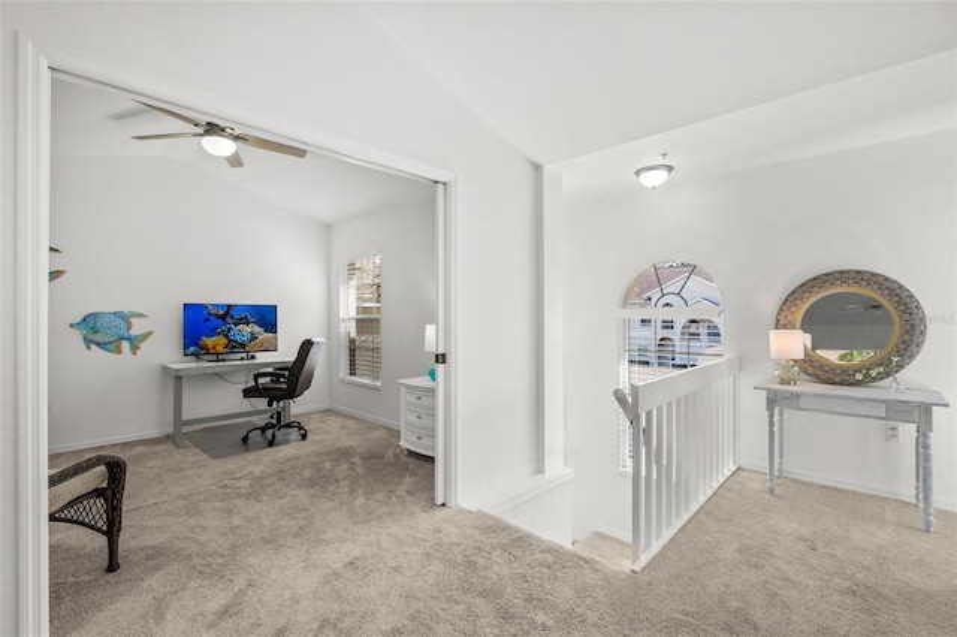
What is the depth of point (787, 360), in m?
3.305
